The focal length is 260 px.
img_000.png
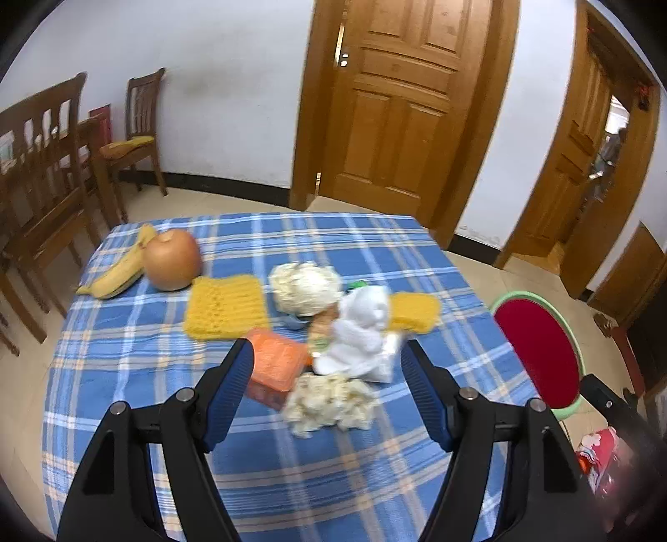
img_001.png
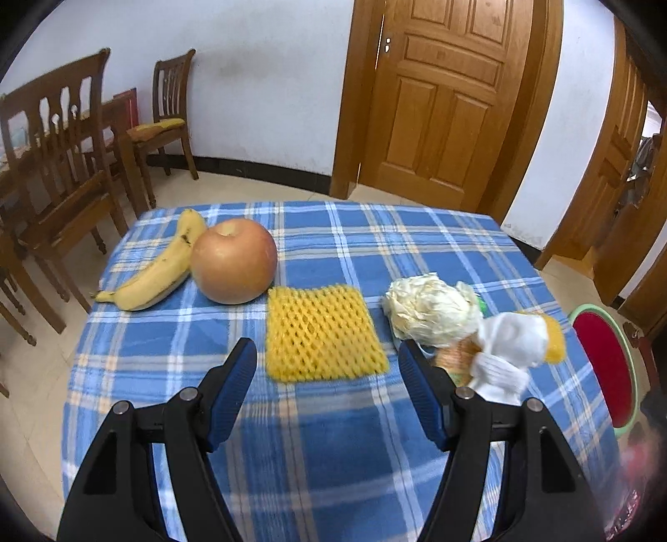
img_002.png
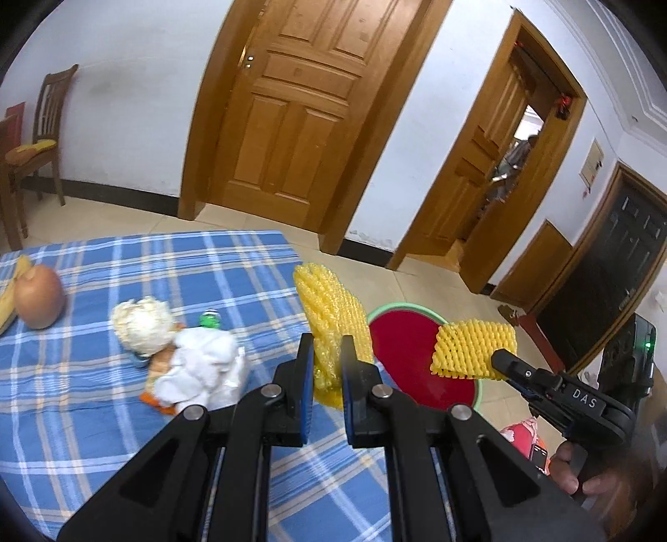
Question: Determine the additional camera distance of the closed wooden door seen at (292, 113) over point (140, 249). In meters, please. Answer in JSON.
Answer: {"answer_m": 0.903}

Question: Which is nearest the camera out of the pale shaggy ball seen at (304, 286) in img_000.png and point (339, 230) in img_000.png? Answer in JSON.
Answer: {"answer": "pale shaggy ball seen at (304, 286) in img_000.png"}

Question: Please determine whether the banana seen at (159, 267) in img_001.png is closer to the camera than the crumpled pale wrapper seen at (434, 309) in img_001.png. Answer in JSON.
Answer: {"answer": false}

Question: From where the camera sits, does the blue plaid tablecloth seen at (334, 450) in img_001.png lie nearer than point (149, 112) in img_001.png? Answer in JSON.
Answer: {"answer": true}

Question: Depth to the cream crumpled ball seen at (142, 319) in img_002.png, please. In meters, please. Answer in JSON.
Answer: {"answer_m": 0.165}

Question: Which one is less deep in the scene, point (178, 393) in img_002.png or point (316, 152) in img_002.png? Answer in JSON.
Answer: {"answer": "point (178, 393) in img_002.png"}

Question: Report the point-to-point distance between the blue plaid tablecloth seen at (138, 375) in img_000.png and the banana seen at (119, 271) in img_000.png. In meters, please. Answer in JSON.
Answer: {"answer_m": 0.128}

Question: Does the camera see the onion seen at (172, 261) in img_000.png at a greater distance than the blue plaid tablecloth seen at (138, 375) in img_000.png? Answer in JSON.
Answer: {"answer": true}

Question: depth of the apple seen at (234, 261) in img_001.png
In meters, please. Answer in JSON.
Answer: {"answer_m": 0.170}

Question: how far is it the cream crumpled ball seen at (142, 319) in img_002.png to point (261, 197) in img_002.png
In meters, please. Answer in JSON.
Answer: {"answer_m": 1.454}

